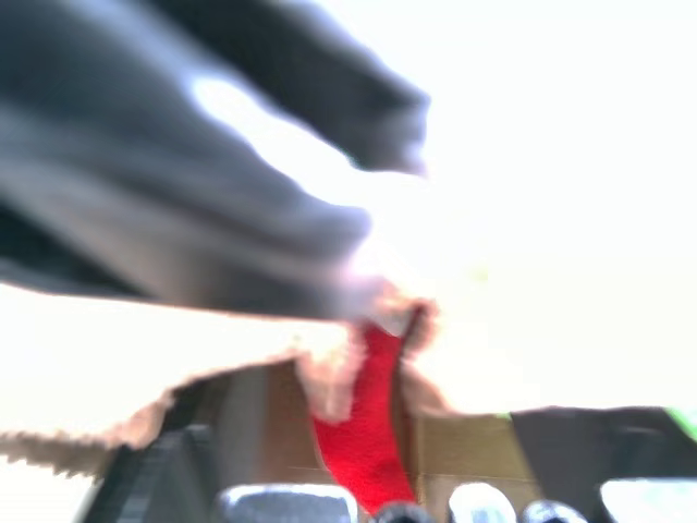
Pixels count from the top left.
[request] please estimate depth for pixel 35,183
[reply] 4.3 centimetres
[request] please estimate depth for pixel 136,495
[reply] 5.0 centimetres
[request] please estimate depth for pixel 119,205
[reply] 4.4 centimetres
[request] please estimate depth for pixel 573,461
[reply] 6.5 centimetres
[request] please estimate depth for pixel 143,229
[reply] 4.7 centimetres
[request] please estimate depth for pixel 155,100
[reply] 4.3 centimetres
